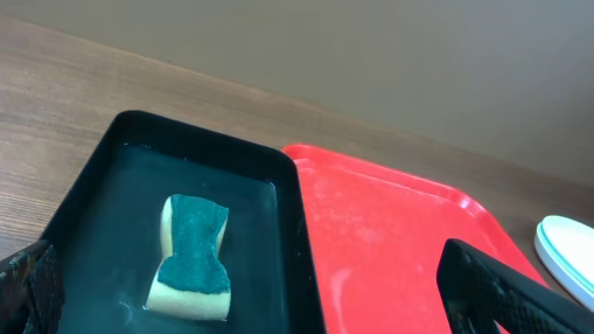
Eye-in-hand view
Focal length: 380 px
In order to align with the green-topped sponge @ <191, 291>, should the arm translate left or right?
Left.
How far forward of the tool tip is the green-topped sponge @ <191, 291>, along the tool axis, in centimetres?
10.1cm.
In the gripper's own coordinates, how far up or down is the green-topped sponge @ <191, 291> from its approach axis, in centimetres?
Down by 13.0cm.
